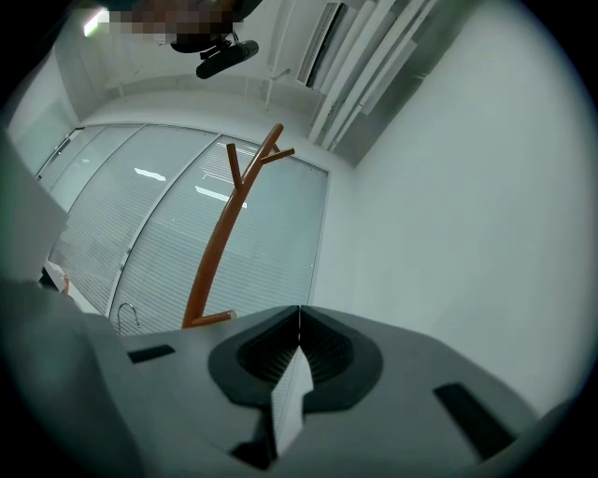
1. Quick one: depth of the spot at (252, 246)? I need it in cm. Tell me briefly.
Depth: 68 cm.
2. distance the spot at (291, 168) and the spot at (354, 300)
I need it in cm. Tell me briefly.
Estimated: 92 cm.
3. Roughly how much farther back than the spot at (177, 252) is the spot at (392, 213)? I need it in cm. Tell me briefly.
Looks like 10 cm.
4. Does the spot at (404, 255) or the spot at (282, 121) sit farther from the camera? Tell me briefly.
The spot at (282, 121), by depth.
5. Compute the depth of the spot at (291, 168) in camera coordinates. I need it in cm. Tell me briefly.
Roughly 91 cm.
